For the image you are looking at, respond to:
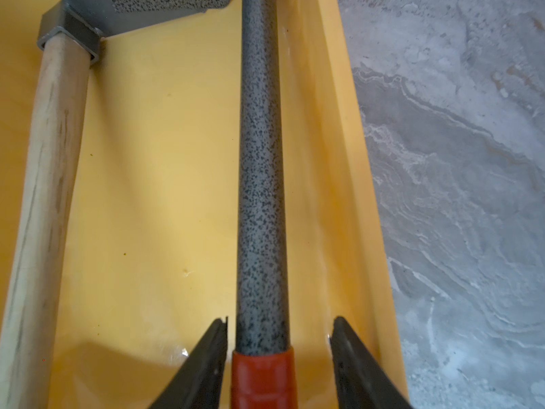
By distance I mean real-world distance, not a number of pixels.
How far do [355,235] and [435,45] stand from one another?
0.492 ft

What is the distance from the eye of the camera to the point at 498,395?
0.130 meters

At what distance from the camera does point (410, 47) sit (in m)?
0.155

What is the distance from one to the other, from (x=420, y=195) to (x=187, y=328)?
0.180m

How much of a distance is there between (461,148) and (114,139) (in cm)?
25.1

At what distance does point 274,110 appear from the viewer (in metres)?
0.103

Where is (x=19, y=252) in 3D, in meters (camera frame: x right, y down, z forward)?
(-0.137, 0.024, 0.130)

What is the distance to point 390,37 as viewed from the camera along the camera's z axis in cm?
15.9

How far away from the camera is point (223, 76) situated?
17.0cm

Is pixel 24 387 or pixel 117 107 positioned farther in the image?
pixel 117 107

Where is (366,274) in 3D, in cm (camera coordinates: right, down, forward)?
(3.5, 2.5, 8.5)

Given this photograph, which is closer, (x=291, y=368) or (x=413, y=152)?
(x=291, y=368)

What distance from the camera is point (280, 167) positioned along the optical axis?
3.75 inches

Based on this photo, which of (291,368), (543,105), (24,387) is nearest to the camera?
(291,368)

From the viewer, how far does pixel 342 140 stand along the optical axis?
9.6cm

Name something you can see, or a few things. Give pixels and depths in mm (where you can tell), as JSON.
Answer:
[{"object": "yellow box", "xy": [165, 177], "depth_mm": 173}, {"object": "wooden-handled hoe", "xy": [44, 177], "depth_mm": 142}, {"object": "marble desk", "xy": [497, 212], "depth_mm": 137}, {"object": "small hoe", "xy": [261, 177]}]

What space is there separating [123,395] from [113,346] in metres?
0.032

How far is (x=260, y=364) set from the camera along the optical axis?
7.3 centimetres
